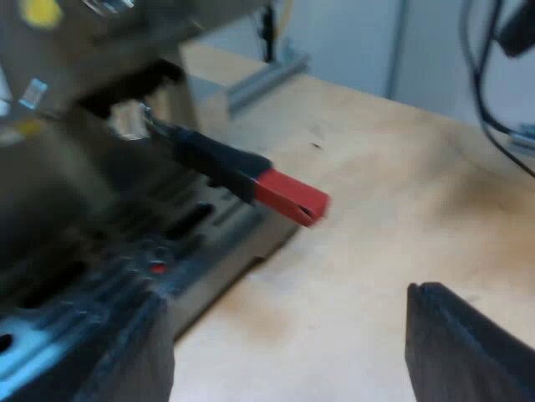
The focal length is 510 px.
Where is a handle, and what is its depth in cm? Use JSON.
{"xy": [288, 197], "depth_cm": 31.2}
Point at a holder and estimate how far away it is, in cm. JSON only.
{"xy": [209, 158], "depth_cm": 34.6}
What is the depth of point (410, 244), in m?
0.495
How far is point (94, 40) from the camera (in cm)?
26.7
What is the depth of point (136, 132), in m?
0.368
